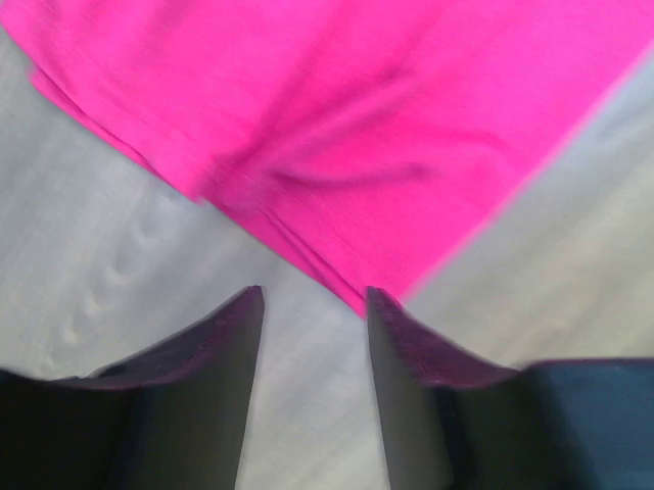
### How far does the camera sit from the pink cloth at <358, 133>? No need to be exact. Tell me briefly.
About 8 inches from the camera.

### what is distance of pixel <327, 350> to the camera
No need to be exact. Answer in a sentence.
It's about 9 inches away.

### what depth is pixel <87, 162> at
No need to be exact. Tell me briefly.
Close to 7 inches.

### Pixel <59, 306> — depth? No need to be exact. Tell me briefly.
8 inches from the camera.

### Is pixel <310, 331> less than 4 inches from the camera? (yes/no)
No

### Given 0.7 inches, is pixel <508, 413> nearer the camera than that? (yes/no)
No

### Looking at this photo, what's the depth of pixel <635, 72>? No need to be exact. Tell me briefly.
Depth: 8 inches.

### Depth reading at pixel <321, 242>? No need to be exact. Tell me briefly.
Depth: 8 inches.

